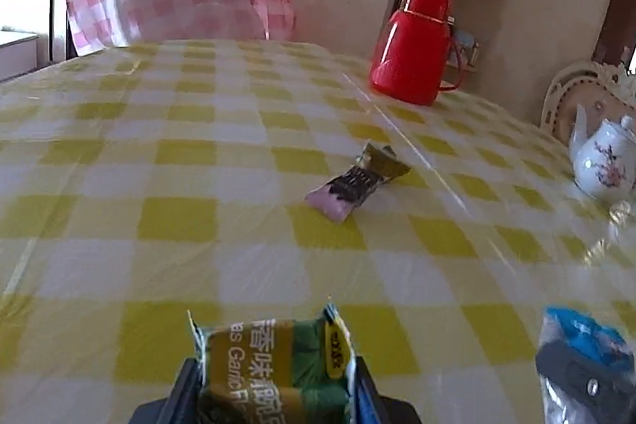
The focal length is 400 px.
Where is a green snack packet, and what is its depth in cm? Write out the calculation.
Pixel: (275, 386)
Endpoints: (203, 391), (346, 377)
Apparent span = √((346 − 203)² + (391 − 377)²) = 144 px
Real span ≈ 4.0 cm
Distance from the camera = focal length × real span ÷ apparent span = 400 × 4.0 ÷ 144 = 11.1 cm
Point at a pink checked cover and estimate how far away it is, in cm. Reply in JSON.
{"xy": [181, 0], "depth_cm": 98.4}
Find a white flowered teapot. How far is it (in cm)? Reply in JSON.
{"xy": [605, 159], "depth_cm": 48.9}
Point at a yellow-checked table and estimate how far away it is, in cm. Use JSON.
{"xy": [83, 182], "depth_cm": 30.3}
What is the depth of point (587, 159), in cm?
52.4
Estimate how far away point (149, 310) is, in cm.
21.9
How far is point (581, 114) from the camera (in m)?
0.536
